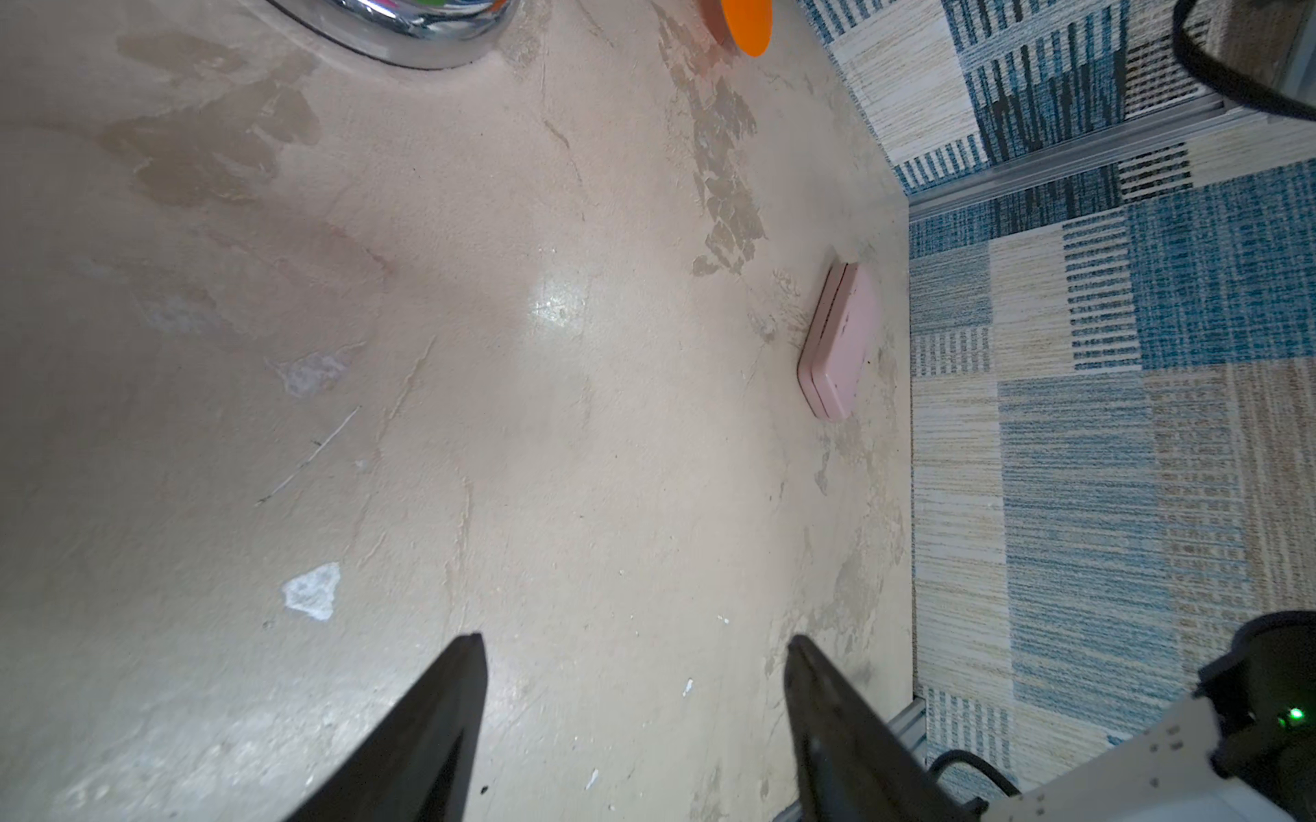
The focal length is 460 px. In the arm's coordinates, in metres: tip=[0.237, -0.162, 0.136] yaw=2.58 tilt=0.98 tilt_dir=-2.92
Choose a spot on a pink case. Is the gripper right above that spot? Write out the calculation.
Pink case: at (843, 329)
Spot straight below the gripper: (409, 576)
Error right in the image ≈ 0.366 m
Error up in the image ≈ 0.163 m
Image right, in the arm's axes = (cos(yaw), sin(yaw)) = (cos(2.58), sin(2.58)) = (-0.846, 0.533)
Image up, in the arm's axes = (-sin(yaw), cos(yaw)) = (-0.533, -0.846)
Move = error right · image right + error up · image up = 0.366 · (-0.846, 0.533) + 0.163 · (-0.533, -0.846) = (-0.397, 0.057) m
Target = tip + move = (0.237, -0.162) + (-0.397, 0.057) = (-0.160, -0.105) m
Length of the move = √((-0.397)² + 0.057²) = 0.401 m
Lined up (within 0.02 m)? 0.401 ≥ 0.02, so no
